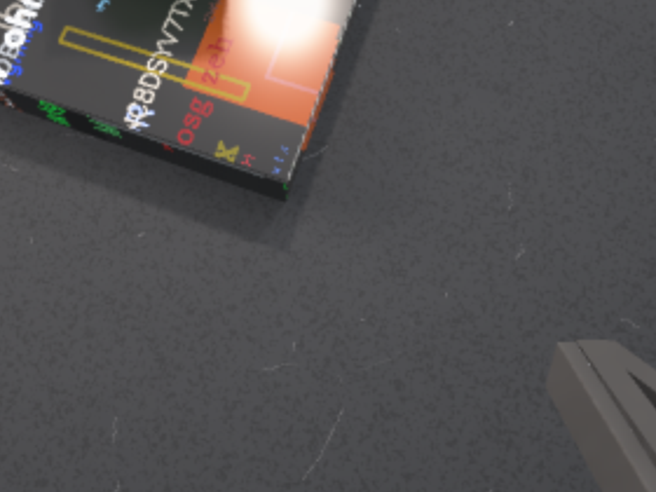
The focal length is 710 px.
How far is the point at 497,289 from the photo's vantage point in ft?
0.950

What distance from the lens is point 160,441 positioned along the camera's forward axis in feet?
0.890

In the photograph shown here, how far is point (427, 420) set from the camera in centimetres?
27.9

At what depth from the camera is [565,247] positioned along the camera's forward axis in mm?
294

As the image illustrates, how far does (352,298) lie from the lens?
28.6 centimetres

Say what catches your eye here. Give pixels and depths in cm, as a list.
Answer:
- book [120,36]: 27.0 cm

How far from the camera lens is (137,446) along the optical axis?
0.270 m

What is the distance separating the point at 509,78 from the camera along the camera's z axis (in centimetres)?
30.6
